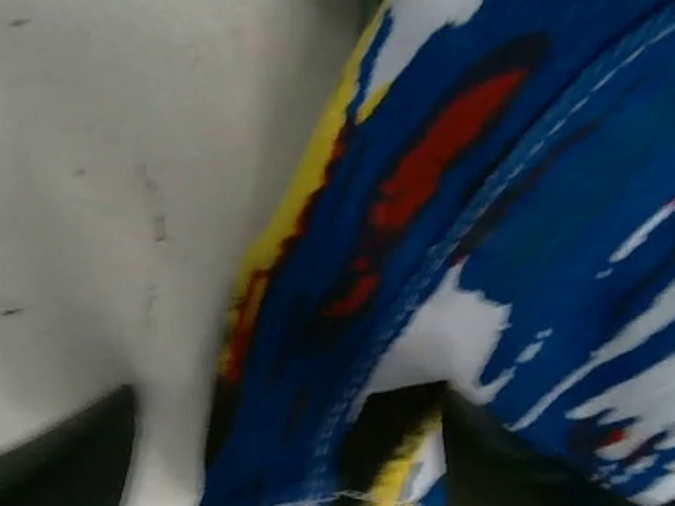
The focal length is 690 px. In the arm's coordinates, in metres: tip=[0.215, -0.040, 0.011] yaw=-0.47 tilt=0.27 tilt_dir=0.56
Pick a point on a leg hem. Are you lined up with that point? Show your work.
Leg hem: pixel (333, 424)
Where the gripper would land: (284, 401)
Gap right in the picture ~ 0.010 m
Gap up in the picture ~ -0.006 m
Picture right, in the arm's axes = (cos(yaw), sin(yaw)) = (cos(-0.47), sin(-0.47)) = (0.892, -0.453)
Picture up, in the arm's axes = (-sin(yaw), cos(yaw)) = (0.453, 0.892)
Move = gap right * picture right + gap up * picture up = 0.010 * (0.892, -0.453) + (-0.006) * (0.453, 0.892) = (0.006, -0.010) m
New position = tip + move = (0.215, -0.040) + (0.006, -0.010) = (0.221, -0.050) m
Distance to move = sqrt(0.006**2 + (-0.010)**2) = 0.012 m
Lined up (within 0.02 m)? 0.012 < 0.02, so yes
